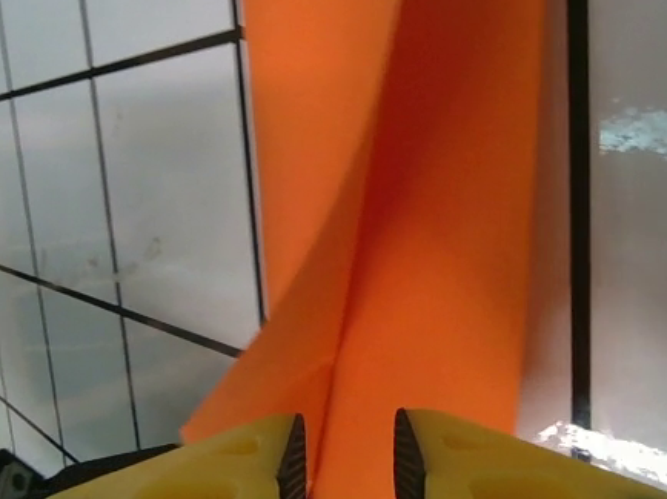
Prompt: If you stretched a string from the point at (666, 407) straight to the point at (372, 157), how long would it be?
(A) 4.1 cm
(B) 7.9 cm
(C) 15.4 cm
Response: (B) 7.9 cm

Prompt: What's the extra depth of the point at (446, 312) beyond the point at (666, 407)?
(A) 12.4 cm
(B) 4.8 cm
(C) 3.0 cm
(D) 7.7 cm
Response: (C) 3.0 cm

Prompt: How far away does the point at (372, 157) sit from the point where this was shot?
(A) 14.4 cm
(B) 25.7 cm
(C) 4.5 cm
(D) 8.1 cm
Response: (A) 14.4 cm

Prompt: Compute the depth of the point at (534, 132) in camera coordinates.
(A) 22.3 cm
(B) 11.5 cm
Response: (B) 11.5 cm

